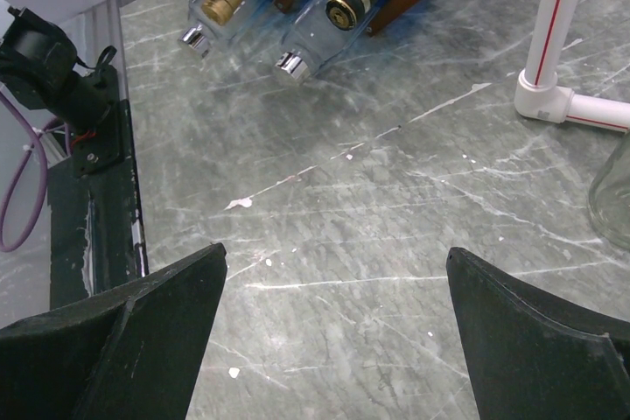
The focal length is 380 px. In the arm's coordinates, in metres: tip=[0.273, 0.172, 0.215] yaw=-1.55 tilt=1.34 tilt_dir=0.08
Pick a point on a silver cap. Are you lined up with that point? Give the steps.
Silver cap: pixel (291, 65)
Where the gripper would land, going straight down: (396, 334)
Offset right in the image ≈ -0.083 m
Offset up in the image ≈ 0.250 m
Image right, in the arm's axes = (cos(yaw), sin(yaw)) = (cos(-1.55), sin(-1.55)) = (0.021, -1.000)
Image up, in the arm's axes = (-sin(yaw), cos(yaw)) = (1.000, 0.021)
Move = offset right × image right + offset up × image up = -0.083 × (0.021, -1.000) + 0.250 × (1.000, 0.021) = (0.248, 0.088) m
New position = tip + move = (0.273, 0.172) + (0.248, 0.088) = (0.521, 0.260) m
Distance to move = √(0.248² + 0.088²) = 0.263 m
Lined up (within 0.02 m)? 0.263 ≥ 0.02, so no
